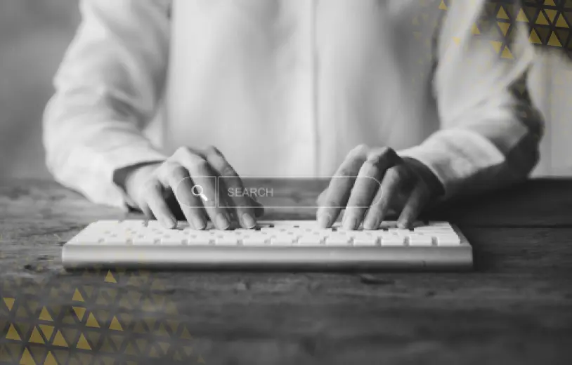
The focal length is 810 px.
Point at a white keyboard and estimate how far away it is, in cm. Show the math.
Pixel: (267, 246)
Opposite edges: (65, 246), (469, 248)
Span in the image = √((469 − 65)² + (248 − 246)²) = 404 px
True span ≈ 27.8 cm
Depth = focal length × true span / span in the image = 810 × 27.8 / 404 = 55.7 cm
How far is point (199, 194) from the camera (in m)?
0.64
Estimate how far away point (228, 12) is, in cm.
81.4
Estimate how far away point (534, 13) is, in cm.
79.6
